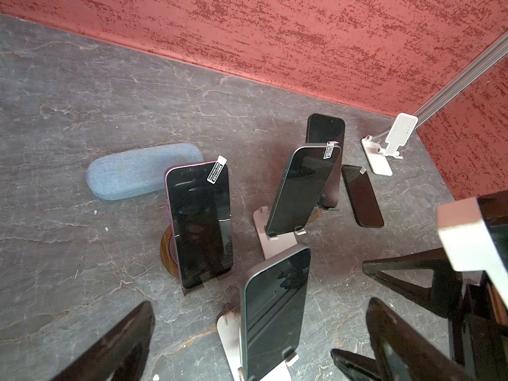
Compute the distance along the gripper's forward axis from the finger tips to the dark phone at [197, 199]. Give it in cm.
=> Approx. 15.0 centimetres.
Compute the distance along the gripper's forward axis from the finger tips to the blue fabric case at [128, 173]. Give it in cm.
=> Approx. 22.7 centimetres.
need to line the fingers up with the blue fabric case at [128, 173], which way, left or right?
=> Left.
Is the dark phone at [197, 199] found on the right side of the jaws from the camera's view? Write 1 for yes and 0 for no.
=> 0
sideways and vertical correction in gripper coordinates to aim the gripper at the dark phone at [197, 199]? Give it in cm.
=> Left 6.7 centimetres, down 3.0 centimetres.
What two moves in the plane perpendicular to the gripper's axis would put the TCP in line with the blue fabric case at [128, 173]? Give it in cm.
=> Left 18.7 centimetres, down 3.3 centimetres.
